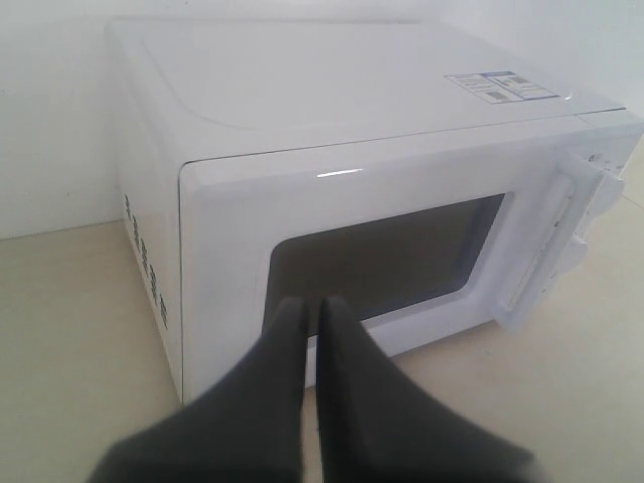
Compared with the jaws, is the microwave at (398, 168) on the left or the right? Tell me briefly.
From what I can see, right.

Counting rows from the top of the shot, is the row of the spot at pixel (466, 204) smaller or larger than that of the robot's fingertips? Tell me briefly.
The row number is smaller for the spot at pixel (466, 204).

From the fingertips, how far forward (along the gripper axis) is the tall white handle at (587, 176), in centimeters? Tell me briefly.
Something like 27.2 cm.

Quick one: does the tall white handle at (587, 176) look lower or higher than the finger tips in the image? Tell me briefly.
The tall white handle at (587, 176) is higher in the image.

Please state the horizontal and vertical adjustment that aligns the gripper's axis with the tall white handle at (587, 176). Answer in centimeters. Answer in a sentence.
It's 20.4 cm right and 3.3 cm down in the gripper's frame.

